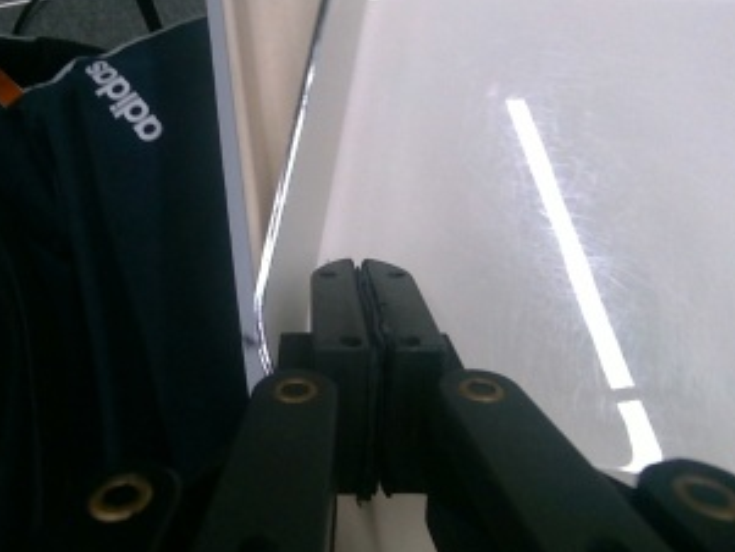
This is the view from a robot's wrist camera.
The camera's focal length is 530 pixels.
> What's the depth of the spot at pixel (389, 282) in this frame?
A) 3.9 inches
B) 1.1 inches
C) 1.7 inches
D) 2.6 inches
A
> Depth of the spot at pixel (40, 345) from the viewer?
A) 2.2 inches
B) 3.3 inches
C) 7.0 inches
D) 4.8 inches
C
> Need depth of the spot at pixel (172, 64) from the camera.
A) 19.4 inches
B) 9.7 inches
B
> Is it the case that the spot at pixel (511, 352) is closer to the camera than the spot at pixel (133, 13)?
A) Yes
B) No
A
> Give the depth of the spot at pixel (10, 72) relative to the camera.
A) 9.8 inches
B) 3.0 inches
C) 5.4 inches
A
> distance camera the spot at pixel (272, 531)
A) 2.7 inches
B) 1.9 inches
B
